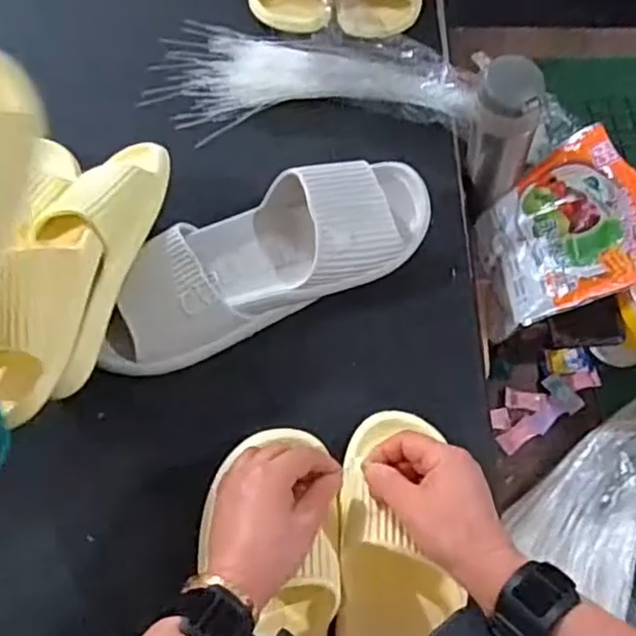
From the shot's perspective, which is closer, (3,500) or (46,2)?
(3,500)

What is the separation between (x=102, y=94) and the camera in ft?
3.400

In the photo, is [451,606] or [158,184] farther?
[158,184]

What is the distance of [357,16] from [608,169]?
12.77 inches

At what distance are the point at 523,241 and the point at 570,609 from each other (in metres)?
0.418

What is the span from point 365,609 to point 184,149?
509 mm

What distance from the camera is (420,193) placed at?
64.7 centimetres

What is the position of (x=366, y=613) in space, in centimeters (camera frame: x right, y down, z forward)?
(3.6, 22.3, 51.0)

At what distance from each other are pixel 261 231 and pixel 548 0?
109.8cm

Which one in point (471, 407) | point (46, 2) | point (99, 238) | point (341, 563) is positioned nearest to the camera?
point (341, 563)

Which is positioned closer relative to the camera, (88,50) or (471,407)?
(471,407)

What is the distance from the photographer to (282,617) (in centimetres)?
51.4

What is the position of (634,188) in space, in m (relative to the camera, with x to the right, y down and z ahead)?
(0.303, -0.124, 0.648)

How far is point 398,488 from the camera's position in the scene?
476 millimetres

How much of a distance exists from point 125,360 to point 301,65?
382 millimetres

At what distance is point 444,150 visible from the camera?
2.546 feet

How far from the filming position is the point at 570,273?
26.66 inches

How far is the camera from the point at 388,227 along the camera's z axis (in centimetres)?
62.0

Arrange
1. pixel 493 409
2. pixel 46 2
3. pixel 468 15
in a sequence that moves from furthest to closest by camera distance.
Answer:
pixel 468 15
pixel 46 2
pixel 493 409

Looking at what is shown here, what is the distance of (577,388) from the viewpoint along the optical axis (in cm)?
73.8

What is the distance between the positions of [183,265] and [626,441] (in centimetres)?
45.8

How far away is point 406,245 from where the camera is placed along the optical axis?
63.2 cm

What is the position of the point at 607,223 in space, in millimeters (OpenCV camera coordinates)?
(284, -93, 665)
